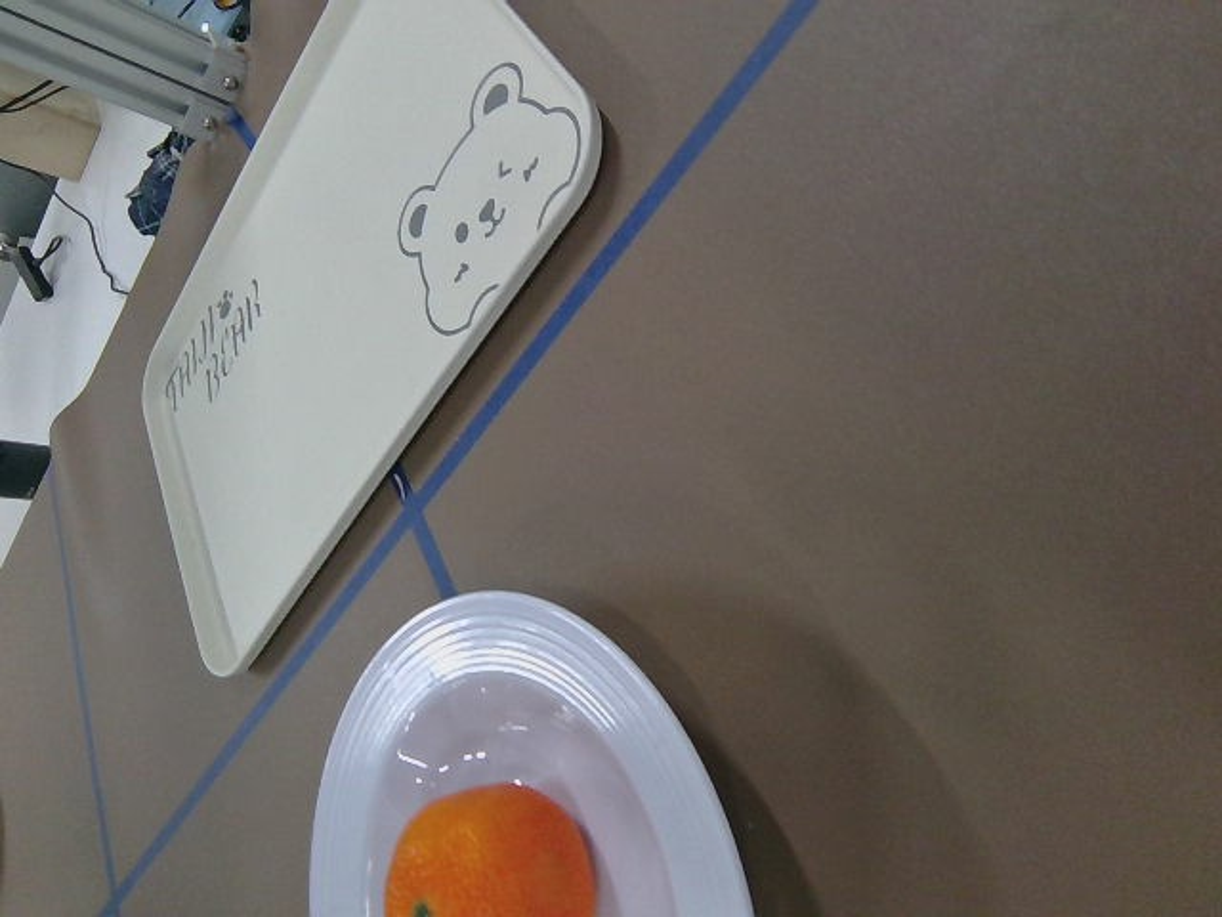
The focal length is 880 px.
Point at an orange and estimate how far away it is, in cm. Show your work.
Pixel: (485, 851)
Opposite edges: (396, 850), (587, 850)
Size in pixels = 587 - 396 = 191 px
True size ~ 6.3 cm
Depth = focal length * true size / size in pixels = 880 * 6.3 / 191 = 29.0 cm
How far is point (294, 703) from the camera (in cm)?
46.1
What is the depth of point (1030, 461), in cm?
23.2
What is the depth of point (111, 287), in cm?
104.3
